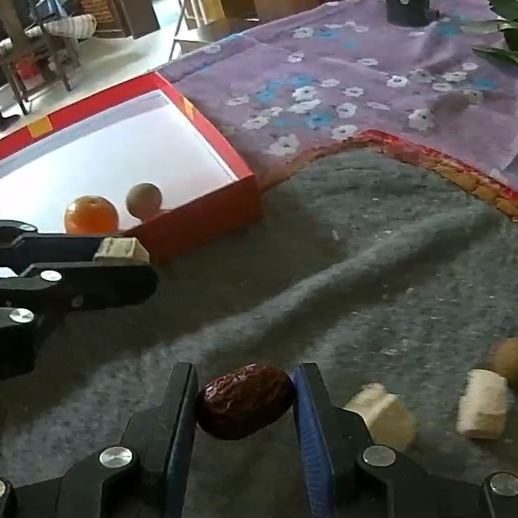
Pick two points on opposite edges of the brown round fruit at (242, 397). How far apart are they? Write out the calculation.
Actual size ≈ 1.8 cm
Edges: (229, 373), (259, 429)
Size in the image = √((259 - 229)² + (429 - 373)²) = 64 px
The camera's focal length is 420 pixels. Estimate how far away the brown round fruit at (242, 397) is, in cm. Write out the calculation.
Distance = focal length × actual size / size in the image = 420 × 1.8 / 64 = 11.8 cm
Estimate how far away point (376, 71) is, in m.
0.356
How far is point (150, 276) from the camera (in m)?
0.170
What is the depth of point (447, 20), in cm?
42.3
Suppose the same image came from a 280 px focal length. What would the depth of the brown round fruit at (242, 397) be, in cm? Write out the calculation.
Distance = focal length × actual size / size in the image = 280 × 1.8 / 64 = 7.9 cm
